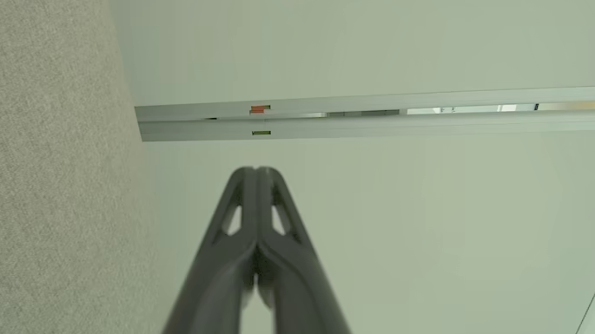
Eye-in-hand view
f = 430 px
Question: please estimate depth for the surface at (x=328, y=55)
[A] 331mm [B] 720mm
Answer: [B]

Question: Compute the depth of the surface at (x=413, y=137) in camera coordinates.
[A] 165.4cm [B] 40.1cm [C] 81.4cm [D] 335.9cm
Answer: [C]

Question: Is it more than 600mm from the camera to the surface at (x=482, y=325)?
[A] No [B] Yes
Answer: [B]

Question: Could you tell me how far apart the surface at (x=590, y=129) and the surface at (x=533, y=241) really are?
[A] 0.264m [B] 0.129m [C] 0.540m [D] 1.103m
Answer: [A]

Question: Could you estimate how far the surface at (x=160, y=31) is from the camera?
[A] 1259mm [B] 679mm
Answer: [B]

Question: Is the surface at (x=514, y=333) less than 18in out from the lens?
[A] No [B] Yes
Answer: [A]

